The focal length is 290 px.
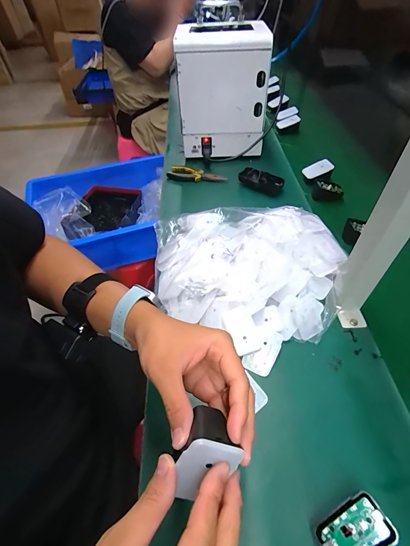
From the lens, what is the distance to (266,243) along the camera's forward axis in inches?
20.10

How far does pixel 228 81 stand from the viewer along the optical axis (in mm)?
687

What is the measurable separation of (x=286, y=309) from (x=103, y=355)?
352 millimetres

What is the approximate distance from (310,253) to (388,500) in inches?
13.00

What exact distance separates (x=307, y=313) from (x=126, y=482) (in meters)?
0.401

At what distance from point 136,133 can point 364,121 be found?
4.549 ft

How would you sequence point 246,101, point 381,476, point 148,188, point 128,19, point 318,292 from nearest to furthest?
1. point 381,476
2. point 318,292
3. point 246,101
4. point 148,188
5. point 128,19

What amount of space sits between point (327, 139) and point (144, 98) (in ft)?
2.819

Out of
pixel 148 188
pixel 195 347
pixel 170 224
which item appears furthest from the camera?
pixel 148 188

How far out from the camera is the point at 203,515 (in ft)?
0.604

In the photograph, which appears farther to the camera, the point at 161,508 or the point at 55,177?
the point at 55,177

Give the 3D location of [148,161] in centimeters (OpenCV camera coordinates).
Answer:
(-21.2, -41.9, 108.8)

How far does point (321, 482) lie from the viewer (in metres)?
0.332

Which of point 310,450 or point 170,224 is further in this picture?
point 170,224

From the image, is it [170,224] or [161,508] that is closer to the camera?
[161,508]

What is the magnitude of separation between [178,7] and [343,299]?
4.487ft

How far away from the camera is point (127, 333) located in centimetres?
31.3

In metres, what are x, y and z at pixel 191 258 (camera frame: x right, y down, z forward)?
(-0.024, -0.025, 0.504)

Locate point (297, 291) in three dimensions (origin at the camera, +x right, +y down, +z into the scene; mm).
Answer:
(152, 30, 477)

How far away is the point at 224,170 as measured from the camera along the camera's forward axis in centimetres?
76.0

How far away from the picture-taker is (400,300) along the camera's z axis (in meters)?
0.547

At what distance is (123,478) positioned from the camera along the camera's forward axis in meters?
0.469

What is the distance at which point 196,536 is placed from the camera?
17.6 cm
